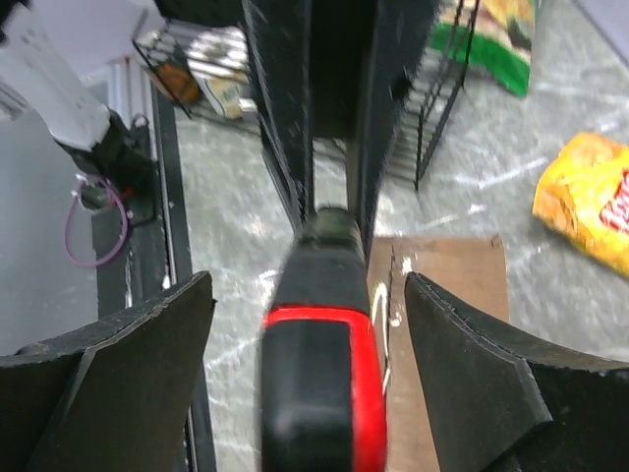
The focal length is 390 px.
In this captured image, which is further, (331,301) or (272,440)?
(331,301)

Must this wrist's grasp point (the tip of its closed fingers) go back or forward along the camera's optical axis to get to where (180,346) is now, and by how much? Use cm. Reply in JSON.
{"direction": "back", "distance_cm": 3.6}

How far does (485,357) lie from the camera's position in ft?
0.252

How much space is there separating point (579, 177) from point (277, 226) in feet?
1.350

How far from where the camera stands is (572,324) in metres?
0.456

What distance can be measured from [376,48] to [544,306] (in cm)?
45.1

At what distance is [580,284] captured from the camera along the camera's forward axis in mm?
470

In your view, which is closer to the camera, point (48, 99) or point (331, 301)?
point (331, 301)

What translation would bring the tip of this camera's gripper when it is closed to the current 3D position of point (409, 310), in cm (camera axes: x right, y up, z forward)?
(3.8, -1.0, -0.6)

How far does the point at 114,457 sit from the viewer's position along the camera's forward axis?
0.266ft

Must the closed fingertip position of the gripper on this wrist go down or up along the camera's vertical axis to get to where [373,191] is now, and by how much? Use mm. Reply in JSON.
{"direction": "up", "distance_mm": 35}

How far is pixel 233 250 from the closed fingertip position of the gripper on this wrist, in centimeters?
44.9

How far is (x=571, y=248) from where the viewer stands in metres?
0.487

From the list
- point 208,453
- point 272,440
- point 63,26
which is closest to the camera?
point 272,440

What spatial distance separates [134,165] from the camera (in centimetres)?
62.3

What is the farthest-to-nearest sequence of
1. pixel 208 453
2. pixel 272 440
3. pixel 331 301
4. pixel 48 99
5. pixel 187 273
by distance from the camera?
1. pixel 187 273
2. pixel 208 453
3. pixel 48 99
4. pixel 331 301
5. pixel 272 440

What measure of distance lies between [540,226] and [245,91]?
1.546 feet

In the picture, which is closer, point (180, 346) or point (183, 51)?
point (180, 346)

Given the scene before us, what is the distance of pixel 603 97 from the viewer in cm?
55.4

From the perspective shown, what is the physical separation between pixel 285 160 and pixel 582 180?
1.601 ft

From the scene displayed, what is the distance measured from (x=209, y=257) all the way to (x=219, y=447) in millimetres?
259

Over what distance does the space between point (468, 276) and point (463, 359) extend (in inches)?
9.58

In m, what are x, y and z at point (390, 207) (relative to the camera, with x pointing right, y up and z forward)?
(0.099, 0.037, 0.556)

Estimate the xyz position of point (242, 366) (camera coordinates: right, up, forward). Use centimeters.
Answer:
(-10.6, -17.6, 51.3)

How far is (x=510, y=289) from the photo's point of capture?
19.02 inches

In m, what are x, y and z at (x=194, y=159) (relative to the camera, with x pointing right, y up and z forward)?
(-0.218, 0.127, 0.659)

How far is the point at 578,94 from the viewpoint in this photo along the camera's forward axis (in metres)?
0.564
